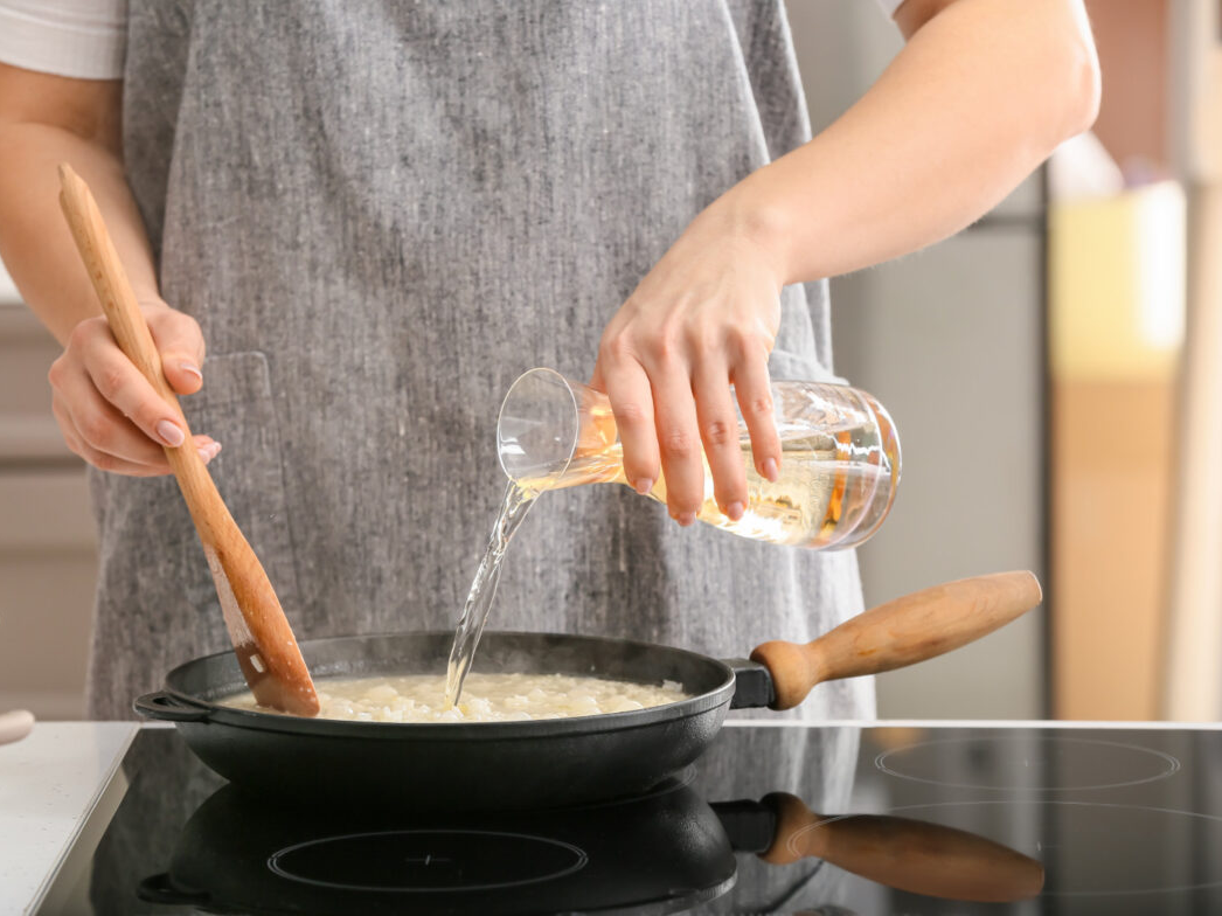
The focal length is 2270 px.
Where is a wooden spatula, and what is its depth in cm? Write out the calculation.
Location: (193, 479)
Edges: (63, 164), (303, 714)
Apparent span = √((303 - 63)² + (714 - 164)²) = 600 px
Actual span ≈ 30.0 cm
Depth = focal length × actual span / apparent span = 2270 × 30.0 / 600 = 113.5 cm
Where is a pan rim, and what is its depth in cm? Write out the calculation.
Location: (458, 727)
Edges: (176, 698), (731, 693)
Apparent span = √((731 - 176)² + (698 - 693)²) = 555 px
Actual span ≈ 24.3 cm
Depth = focal length × actual span / apparent span = 2270 × 24.3 / 555 = 99.4 cm
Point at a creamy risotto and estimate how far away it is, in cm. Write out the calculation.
Location: (474, 698)
Edges: (222, 702), (681, 693)
Apparent span = √((681 - 222)² + (702 - 693)²) = 459 px
Actual span ≈ 23.8 cm
Depth = focal length × actual span / apparent span = 2270 × 23.8 / 459 = 117.7 cm
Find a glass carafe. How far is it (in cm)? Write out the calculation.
Location: (778, 511)
Edges: (498, 430), (898, 480)
Apparent span = √((898 - 498)² + (480 - 430)²) = 403 px
Actual span ≈ 21.1 cm
Depth = focal length × actual span / apparent span = 2270 × 21.1 / 403 = 118.9 cm
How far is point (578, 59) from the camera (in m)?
1.388
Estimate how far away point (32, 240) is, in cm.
141.2
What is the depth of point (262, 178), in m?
1.408
